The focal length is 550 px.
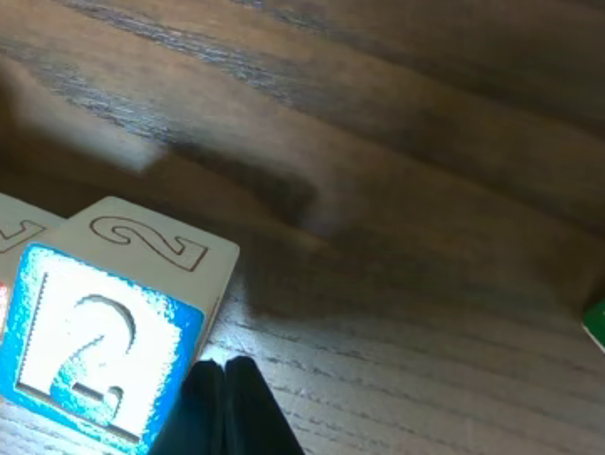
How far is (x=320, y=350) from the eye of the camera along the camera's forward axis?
11.2cm

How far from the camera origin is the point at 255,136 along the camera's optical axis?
0.100m

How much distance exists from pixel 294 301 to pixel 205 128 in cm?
3.8

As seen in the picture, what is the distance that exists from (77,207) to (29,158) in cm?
1.4

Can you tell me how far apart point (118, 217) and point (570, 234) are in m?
0.080

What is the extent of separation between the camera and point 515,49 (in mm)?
94

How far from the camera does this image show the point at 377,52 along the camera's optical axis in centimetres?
9.5

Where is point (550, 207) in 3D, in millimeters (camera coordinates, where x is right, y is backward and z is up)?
(42, -101, 4)

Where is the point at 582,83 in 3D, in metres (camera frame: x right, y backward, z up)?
(0.045, -0.095, 0.024)

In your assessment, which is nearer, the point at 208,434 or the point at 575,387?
the point at 208,434

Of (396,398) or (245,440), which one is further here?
(396,398)

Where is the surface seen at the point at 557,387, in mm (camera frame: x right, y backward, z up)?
(46, -111, -29)

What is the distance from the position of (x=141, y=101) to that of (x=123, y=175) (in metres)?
0.015

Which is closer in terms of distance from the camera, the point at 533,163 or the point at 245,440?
the point at 245,440

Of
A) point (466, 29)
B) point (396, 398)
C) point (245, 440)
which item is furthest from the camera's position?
point (396, 398)

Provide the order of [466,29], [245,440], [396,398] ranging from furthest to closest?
[396,398] → [466,29] → [245,440]

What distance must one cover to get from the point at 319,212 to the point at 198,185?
0.077ft

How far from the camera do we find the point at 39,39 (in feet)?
0.316

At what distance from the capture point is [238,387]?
8.4cm

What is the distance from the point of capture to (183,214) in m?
0.105

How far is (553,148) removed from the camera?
0.321 feet

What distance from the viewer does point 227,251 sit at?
10.1cm
